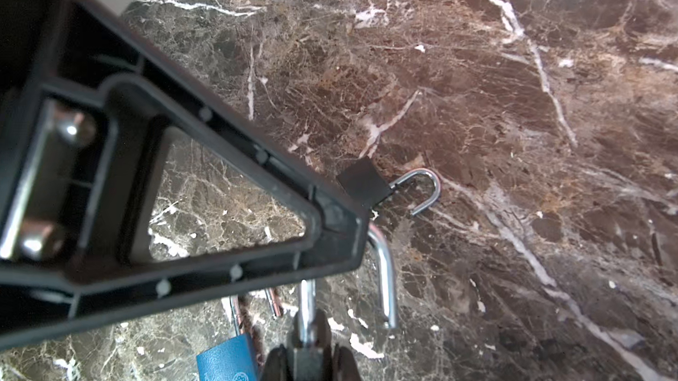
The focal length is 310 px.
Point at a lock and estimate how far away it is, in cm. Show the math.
Position in the image: (227, 363)
Edges: (196, 361), (254, 351)
Apparent span = sqrt((254 - 196)**2 + (361 - 351)**2) = 59 px
Real span ~ 3.8 cm
Distance from the camera = focal length * real span / apparent span = 310 * 3.8 / 59 = 20.0 cm
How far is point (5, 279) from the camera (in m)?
0.05
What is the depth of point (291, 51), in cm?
30.3
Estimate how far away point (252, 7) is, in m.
0.34
